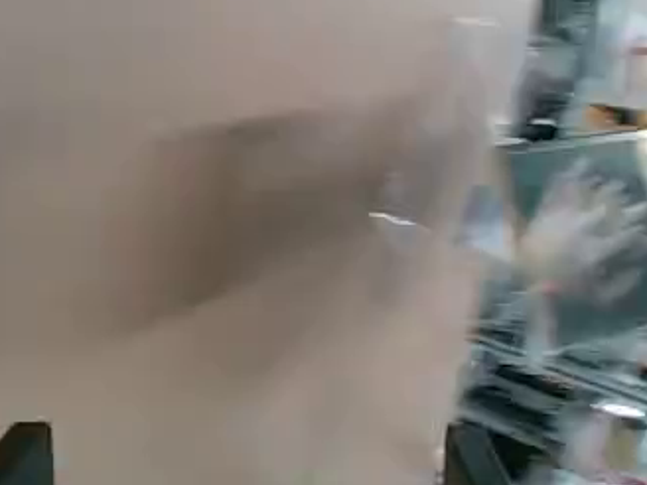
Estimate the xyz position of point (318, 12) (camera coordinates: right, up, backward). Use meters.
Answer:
(-0.005, 0.234, -0.766)

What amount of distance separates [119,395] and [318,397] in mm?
379

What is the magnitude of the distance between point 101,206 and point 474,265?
92.1 centimetres

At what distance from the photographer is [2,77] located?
1.595 feet

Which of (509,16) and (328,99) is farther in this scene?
(509,16)

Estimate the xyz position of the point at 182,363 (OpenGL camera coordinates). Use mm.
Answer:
(-136, -116, -739)

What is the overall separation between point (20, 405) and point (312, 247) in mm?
396

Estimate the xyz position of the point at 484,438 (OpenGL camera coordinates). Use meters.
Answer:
(0.027, -0.033, -0.134)

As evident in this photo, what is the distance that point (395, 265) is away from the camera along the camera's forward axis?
3.606ft

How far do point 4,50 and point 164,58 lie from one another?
0.148 m

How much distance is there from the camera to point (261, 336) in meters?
0.845

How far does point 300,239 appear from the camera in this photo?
86.2 cm

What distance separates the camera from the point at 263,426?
0.904m

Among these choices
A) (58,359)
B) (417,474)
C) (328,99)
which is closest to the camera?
(58,359)

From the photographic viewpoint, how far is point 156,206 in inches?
25.45

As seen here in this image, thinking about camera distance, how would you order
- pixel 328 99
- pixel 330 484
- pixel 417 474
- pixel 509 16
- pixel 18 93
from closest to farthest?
pixel 18 93
pixel 328 99
pixel 330 484
pixel 509 16
pixel 417 474

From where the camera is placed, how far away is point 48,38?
0.507 m

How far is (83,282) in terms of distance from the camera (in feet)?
1.967

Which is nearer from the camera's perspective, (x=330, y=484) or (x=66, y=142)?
(x=66, y=142)

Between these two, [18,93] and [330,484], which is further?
[330,484]

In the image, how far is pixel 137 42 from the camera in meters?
0.575

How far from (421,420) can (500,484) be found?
128.5 cm

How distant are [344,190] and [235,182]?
0.216 meters
